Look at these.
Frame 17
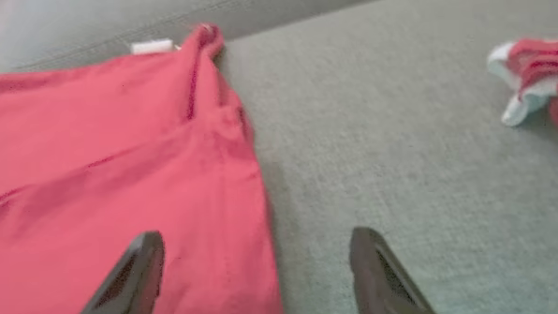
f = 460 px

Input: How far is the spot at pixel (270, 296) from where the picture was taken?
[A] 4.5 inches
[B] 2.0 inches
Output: A
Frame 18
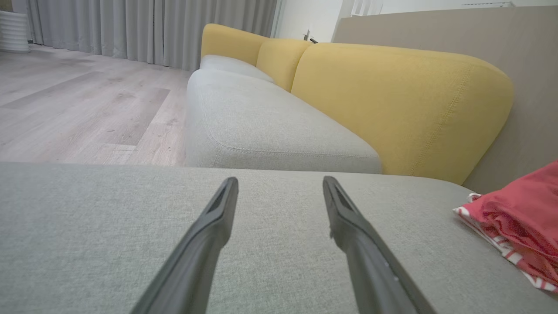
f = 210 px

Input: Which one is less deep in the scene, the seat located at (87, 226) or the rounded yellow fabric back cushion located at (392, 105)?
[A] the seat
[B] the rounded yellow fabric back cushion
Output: A
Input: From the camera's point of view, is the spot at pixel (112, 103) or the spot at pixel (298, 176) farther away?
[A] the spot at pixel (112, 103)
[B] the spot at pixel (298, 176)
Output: A
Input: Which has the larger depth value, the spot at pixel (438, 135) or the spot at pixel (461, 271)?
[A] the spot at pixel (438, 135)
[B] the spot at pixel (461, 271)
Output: A
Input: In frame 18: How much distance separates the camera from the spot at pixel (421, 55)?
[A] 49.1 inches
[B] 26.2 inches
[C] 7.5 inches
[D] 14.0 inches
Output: B
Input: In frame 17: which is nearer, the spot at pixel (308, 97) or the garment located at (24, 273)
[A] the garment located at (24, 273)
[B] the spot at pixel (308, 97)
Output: A
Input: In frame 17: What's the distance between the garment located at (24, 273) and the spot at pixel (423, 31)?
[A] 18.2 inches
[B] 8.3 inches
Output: B
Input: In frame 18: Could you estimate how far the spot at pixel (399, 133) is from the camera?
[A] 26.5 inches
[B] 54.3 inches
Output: A
